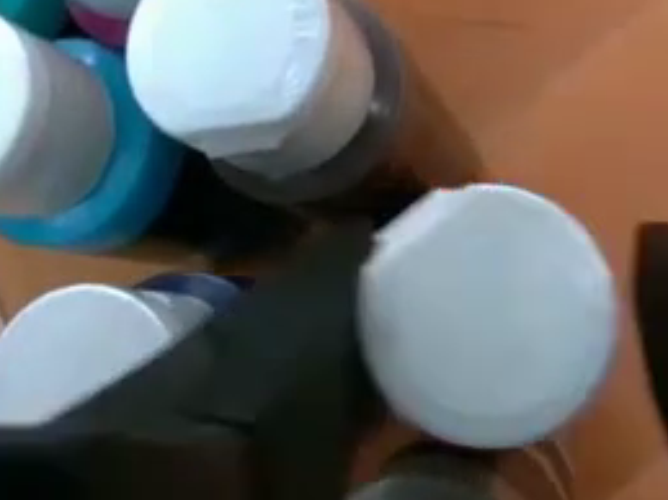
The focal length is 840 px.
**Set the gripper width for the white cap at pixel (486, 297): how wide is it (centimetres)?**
The breadth of the white cap at pixel (486, 297) is about 2.7 centimetres.

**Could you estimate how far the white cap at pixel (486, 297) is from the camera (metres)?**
Relative to the camera, the white cap at pixel (486, 297) sits at a depth of 0.088 metres.

